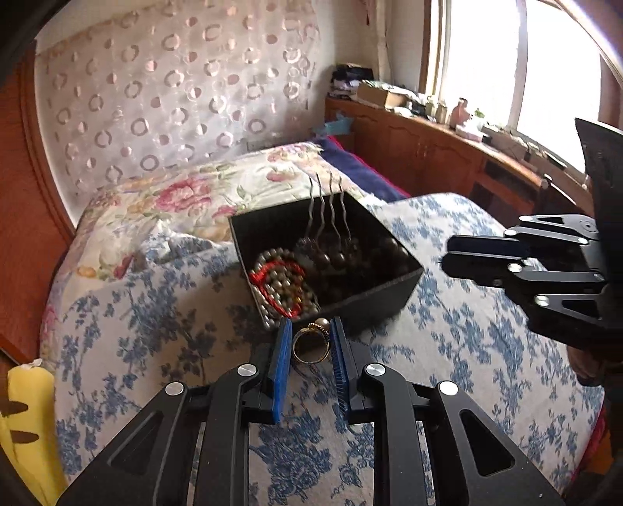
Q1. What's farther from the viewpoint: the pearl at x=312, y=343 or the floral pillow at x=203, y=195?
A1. floral pillow

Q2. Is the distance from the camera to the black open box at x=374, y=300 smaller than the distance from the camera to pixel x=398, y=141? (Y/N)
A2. Y.

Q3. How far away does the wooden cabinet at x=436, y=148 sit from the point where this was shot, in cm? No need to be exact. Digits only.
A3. 114

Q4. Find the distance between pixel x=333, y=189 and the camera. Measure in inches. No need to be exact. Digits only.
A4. 37

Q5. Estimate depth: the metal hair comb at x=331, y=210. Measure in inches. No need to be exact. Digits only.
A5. 10

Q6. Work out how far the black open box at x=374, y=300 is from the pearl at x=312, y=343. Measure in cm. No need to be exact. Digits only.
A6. 6

